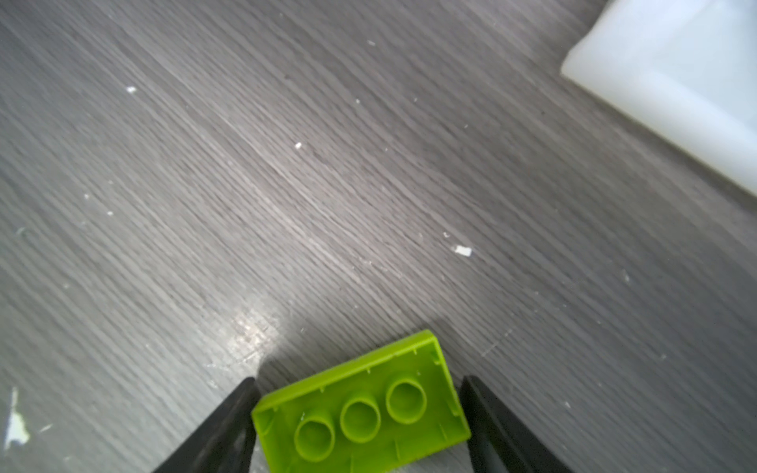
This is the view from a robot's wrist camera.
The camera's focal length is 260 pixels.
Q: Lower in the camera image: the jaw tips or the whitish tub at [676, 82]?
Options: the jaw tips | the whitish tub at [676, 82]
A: the jaw tips
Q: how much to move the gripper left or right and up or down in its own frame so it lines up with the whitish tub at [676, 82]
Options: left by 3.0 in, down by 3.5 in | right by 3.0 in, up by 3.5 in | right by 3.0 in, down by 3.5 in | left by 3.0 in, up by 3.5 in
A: right by 3.0 in, up by 3.5 in
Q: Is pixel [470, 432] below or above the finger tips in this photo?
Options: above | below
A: below
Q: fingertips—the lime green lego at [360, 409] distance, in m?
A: 0.006 m
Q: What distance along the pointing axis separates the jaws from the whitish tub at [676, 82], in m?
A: 0.009 m
